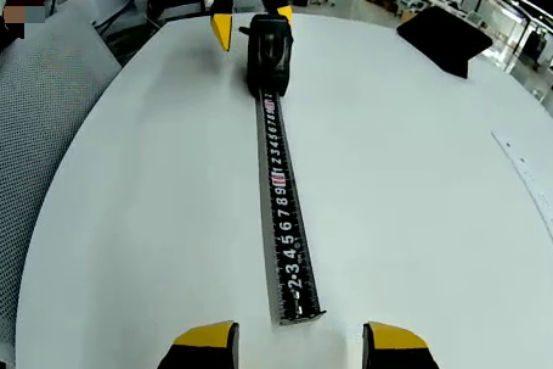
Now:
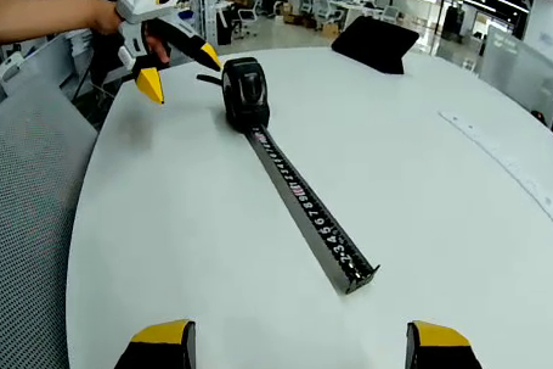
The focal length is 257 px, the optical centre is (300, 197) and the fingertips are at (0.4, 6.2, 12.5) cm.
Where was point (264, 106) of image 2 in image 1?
[284, 72]
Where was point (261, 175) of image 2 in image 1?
[252, 151]
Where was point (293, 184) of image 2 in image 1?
[277, 170]
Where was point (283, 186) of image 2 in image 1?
[264, 171]
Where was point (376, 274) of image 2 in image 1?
[322, 316]
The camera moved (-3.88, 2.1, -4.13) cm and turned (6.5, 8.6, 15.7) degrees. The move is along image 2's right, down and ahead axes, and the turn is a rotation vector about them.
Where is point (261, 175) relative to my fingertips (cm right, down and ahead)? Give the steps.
Match in image 1: (252, 151)
Lens distortion: small
Corrected for the turn = (252, 151) rotated by (-6.5, -8.6, -15.7) degrees = (205, 199)
Disparity in x = 205 - 261 = -56 px
Pixels from centre = 205 - 300 = -95 px
Depth = (focal length × move right - pixels from centre × move ahead) / disparity = (257 × (-3.88) - (-95) × (-4.13)) / (-56) = (-997.16 - 392.35) / (-56) = -1389.51 / (-56) = 24.8 cm
Right of the camera = (x - centre x) × depth / focal length = (261 - 300) × 24.8 / 257 = -3.8 cm
Down from the camera = (y - centre y) × depth / focal length = (175 - 197) × 24.8 / 257 = -2.1 cm
Offset = (right, down, depth) - fingertips = (-3.8, -2.1, 24.8) - (0.4, 6.2, 12.5) = (-4.2, -8.3, 12.3) cm
Is that point where the fingertips would close? no
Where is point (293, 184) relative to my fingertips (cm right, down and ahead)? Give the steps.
Match in image 1: (277, 170)
Lens distortion: small
Corrected for the turn = (277, 170) rotated by (-6.5, -8.6, -15.7) degrees = (235, 211)
Disparity in x = 235 - 293 = -58 px
Pixels from centre = 235 - 300 = -65 px
Depth = (focal length × move right - pixels from centre × move ahead) / disparity = (257 × (-3.88) - (-65) × (-4.13)) / (-58) = (-997.16 - 268.45) / (-58) = -1265.61 / (-58) = 21.8 cm
Right of the camera = (x - centre x) × depth / focal length = (293 - 300) × 21.8 / 257 = -0.6 cm
Down from the camera = (y - centre y) × depth / focal length = (184 - 197) × 21.8 / 257 = -1.1 cm
Offset = (right, down, depth) - fingertips = (-0.6, -1.1, 21.8) - (0.4, 6.2, 12.5) = (-1.0, -7.3, 9.3) cm
Is that point where the fingertips would close? no
